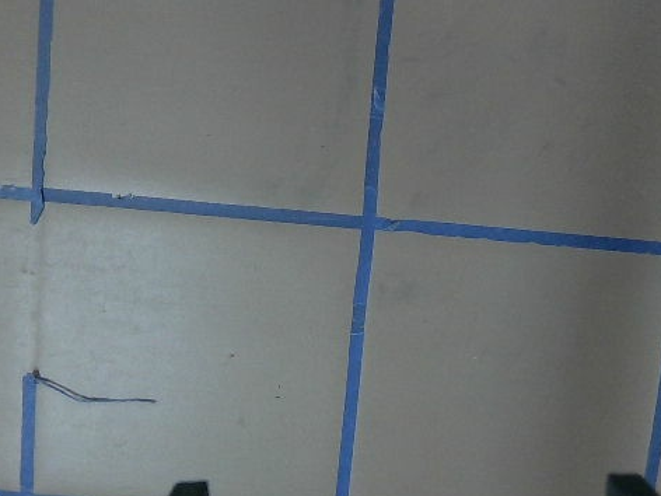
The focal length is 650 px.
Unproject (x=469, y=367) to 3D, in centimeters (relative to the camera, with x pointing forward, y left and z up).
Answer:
(48.8, -10.6, -9.1)

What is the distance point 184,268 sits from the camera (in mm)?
490

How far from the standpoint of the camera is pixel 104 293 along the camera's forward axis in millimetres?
495

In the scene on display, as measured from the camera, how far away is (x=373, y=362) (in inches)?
19.35

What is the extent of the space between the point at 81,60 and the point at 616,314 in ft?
1.433

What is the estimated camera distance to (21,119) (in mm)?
484

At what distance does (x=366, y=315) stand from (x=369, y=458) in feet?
0.370

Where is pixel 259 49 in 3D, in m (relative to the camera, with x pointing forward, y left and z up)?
(0.470, 0.051, 0.143)

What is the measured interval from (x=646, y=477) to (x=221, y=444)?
1.087 feet

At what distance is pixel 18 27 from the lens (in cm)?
47.6

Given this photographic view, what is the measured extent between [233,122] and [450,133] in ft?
0.520

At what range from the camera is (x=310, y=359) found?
1.619 ft

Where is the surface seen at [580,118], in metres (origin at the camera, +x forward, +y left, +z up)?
(0.465, -0.182, 0.095)

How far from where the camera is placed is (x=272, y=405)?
0.499 metres

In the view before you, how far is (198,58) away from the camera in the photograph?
0.473 m

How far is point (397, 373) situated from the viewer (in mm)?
492

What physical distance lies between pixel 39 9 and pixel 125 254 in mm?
185

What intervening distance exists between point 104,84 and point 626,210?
39.4 centimetres
